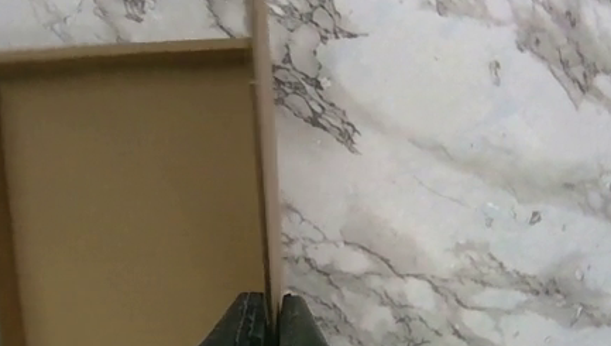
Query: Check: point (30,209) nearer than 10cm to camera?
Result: no
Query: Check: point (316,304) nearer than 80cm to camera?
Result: yes
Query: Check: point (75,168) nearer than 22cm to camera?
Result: no
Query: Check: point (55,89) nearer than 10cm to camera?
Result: no
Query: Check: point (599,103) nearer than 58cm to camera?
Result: yes
